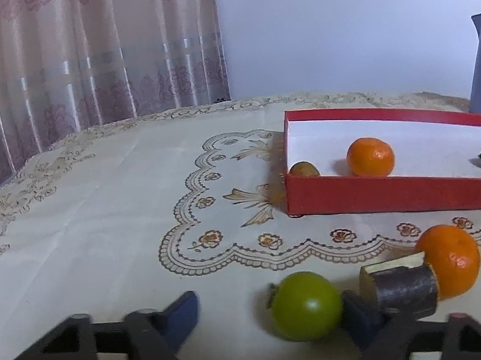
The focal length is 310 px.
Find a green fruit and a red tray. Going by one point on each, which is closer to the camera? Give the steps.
Green fruit: at (306, 305), depth ≈ 12.9 cm
Red tray: at (447, 143), depth ≈ 33.2 cm
Depths: 12.9 < 33.2
Closer to the camera: green fruit
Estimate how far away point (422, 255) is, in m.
0.144
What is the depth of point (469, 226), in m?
0.205
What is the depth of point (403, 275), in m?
0.131
